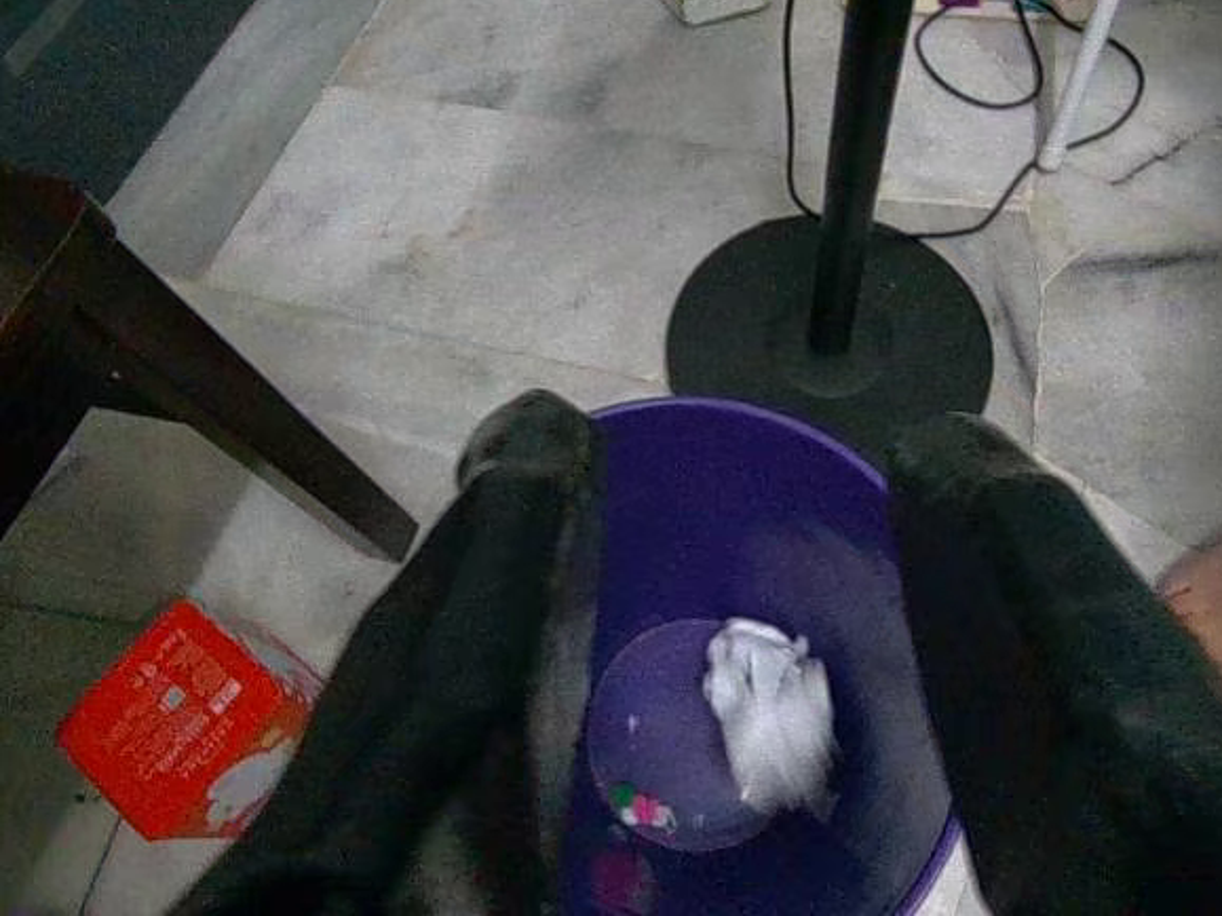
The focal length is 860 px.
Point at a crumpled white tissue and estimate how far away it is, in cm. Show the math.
Position in the image: (771, 718)
Opposite edges: (753, 622), (788, 806)
Size in the image = √((788 − 753)² + (806 − 622)²) = 187 px
Real size ≈ 12.4 cm
Distance = focal length × real size / size in the image = 860 × 12.4 / 187 = 57.0 cm
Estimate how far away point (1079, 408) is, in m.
0.740
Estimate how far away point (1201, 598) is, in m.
0.633
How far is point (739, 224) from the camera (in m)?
0.848
